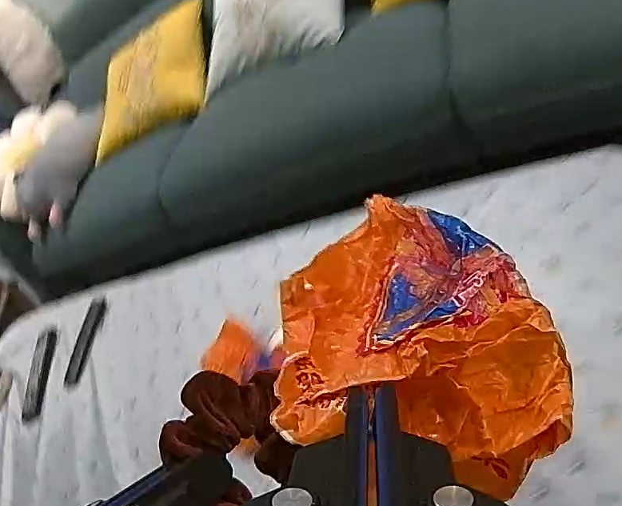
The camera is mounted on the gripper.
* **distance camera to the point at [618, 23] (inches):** 24.9
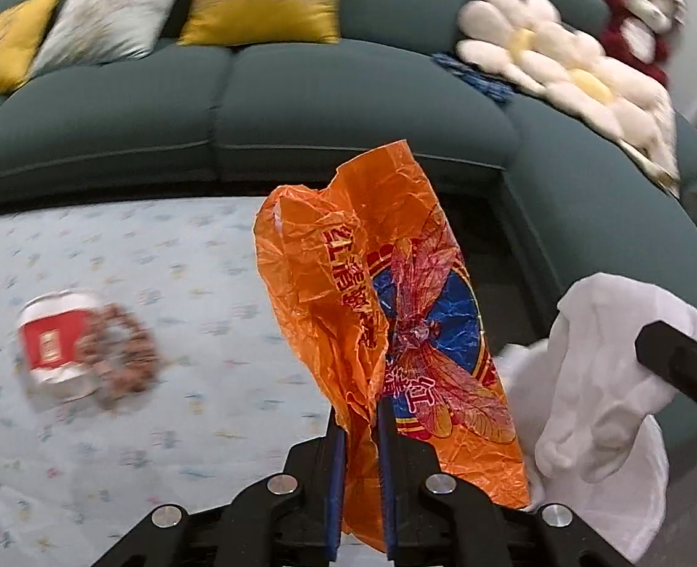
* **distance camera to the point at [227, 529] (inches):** 2.3
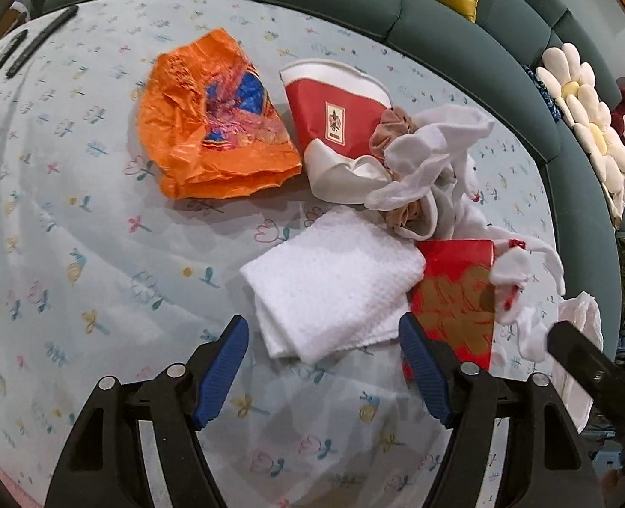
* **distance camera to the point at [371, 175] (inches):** 5.3
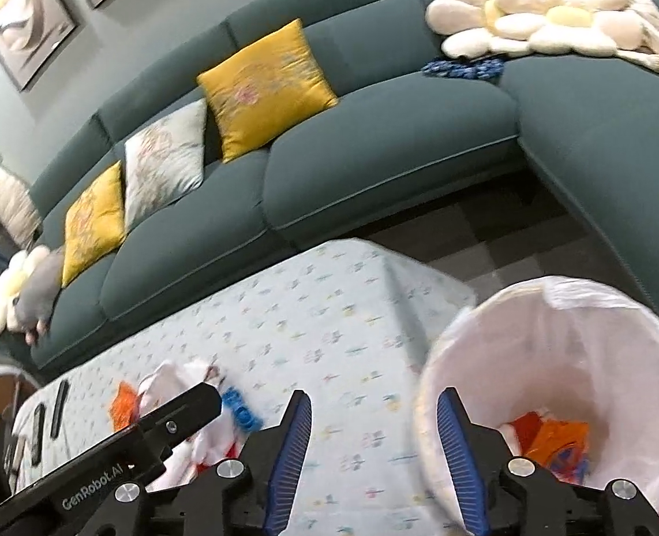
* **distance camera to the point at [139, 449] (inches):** 4.1
